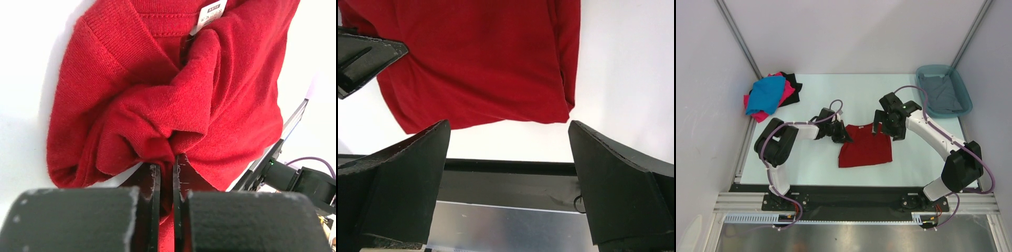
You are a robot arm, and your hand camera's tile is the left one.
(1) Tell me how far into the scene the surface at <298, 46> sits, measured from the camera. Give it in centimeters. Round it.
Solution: I'd estimate 33 cm.
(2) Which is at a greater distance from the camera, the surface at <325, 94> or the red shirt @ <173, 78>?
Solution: The surface at <325, 94> sits farther back.
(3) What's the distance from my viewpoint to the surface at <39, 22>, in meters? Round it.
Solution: Estimated at 0.08 m.
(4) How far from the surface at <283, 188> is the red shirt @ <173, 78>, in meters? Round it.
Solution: Estimated: 0.46 m.
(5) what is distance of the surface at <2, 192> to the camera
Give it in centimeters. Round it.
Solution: It's roughly 9 cm from the lens.
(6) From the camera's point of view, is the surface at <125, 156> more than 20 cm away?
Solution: No
